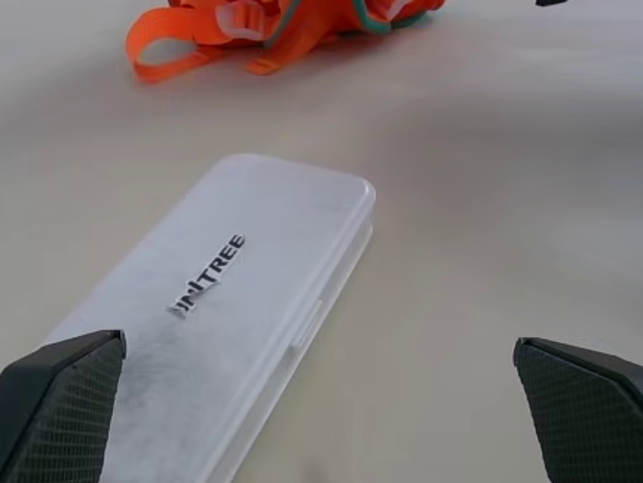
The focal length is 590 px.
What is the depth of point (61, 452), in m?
0.072
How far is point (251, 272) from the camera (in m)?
0.203
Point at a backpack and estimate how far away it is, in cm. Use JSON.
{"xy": [285, 5], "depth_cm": 35.9}
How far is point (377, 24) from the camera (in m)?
0.375
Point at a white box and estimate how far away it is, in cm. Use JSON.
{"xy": [278, 231], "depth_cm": 21.9}
